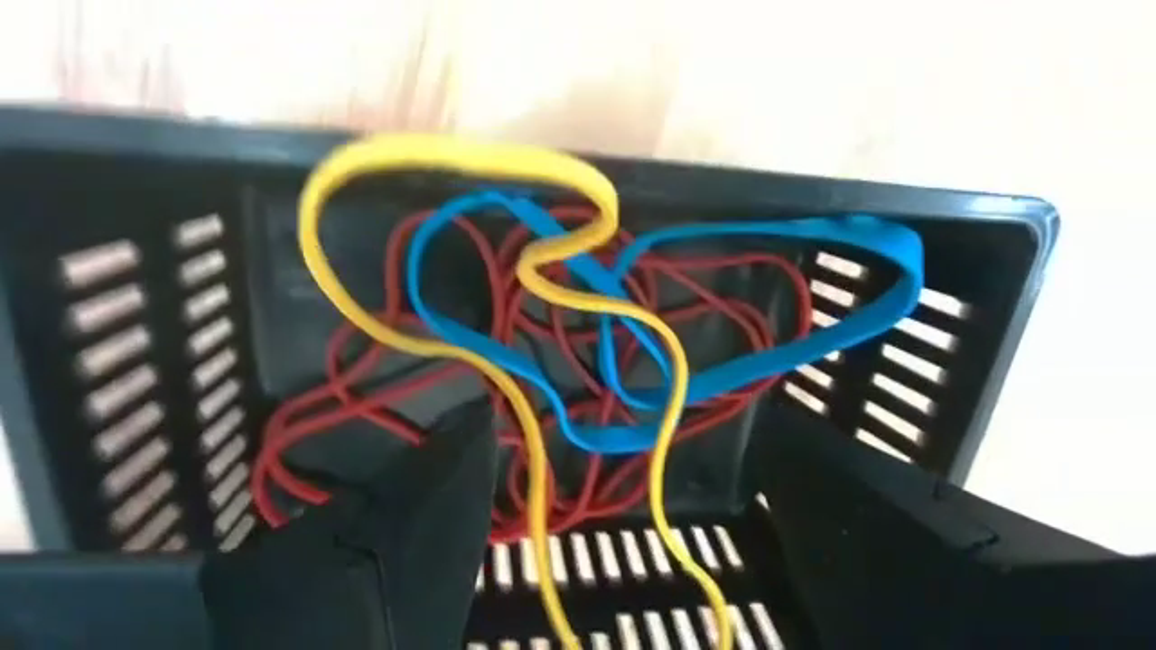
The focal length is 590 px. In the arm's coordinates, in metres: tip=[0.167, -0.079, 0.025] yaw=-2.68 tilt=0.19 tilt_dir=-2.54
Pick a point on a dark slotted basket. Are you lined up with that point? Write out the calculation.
Dark slotted basket: pixel (147, 343)
Spot straight below the gripper: (599, 367)
Offset right in the picture: about -0.081 m
Offset up in the picture: about 0.021 m
Picture right, in the arm's axes = (cos(yaw), sin(yaw)) = (cos(-2.68), sin(-2.68)) = (-0.895, -0.445)
Picture up, in the arm's axes = (-sin(yaw), cos(yaw)) = (0.445, -0.895)
Move = offset right * picture right + offset up * picture up = -0.081 * (-0.895, -0.445) + 0.021 * (0.445, -0.895) = (0.082, 0.017) m
Goal = tip + move = (0.167, -0.079) + (0.082, 0.017) = (0.249, -0.062) m
Distance to move = sqrt(0.082^2 + 0.017^2) = 0.084 m
Lined up (within 0.02 m)? 0.084 >= 0.02, so no
